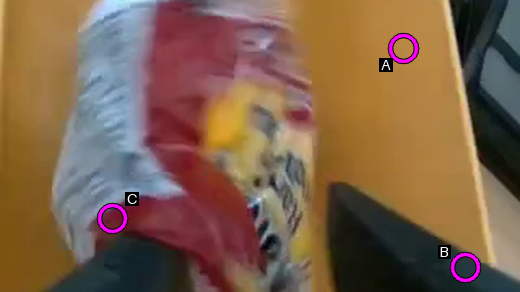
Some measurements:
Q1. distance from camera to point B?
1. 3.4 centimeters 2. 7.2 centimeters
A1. 2. 7.2 centimeters

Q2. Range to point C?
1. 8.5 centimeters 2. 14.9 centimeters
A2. 1. 8.5 centimeters

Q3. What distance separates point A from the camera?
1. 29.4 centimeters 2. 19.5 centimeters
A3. 2. 19.5 centimeters

